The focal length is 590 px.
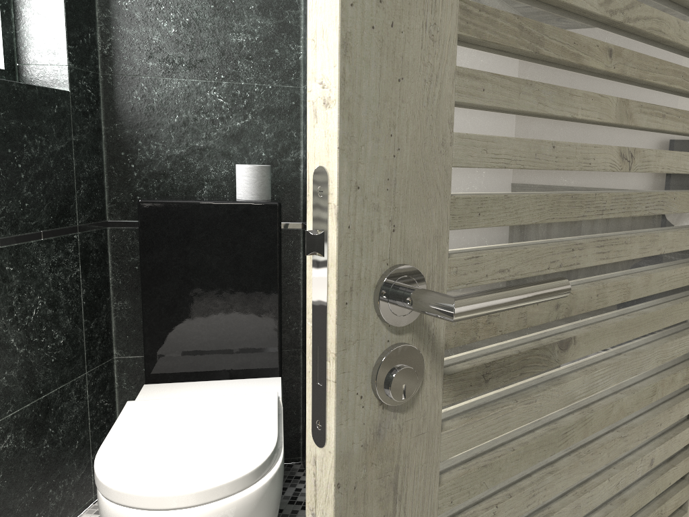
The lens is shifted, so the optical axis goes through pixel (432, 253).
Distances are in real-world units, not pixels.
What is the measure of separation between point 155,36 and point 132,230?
0.75 meters

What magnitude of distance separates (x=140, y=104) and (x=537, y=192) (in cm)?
200

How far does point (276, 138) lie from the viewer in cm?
238

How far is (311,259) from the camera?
555mm

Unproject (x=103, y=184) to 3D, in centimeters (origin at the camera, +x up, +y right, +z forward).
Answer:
(27, -125, 224)

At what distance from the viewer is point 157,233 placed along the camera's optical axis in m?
2.10

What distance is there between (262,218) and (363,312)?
1735 mm

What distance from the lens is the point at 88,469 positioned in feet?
7.31

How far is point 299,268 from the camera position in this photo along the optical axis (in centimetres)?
249

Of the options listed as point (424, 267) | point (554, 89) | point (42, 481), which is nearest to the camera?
point (424, 267)

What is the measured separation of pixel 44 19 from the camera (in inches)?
78.6

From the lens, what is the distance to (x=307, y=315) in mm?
568

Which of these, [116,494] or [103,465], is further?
[103,465]

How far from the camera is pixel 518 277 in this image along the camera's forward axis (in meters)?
0.71

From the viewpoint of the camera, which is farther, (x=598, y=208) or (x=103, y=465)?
(x=103, y=465)

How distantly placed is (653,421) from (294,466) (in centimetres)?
196

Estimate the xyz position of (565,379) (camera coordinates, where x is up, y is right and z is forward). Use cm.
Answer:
(-18, 19, 83)

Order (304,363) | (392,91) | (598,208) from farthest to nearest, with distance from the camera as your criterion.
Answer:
(304,363) → (598,208) → (392,91)

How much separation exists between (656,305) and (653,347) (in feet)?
0.24

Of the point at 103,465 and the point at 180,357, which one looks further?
the point at 180,357

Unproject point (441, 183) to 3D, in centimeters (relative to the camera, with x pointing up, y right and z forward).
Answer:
(7, 1, 60)

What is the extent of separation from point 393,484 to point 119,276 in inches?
82.1

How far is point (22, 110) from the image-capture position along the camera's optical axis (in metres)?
1.82
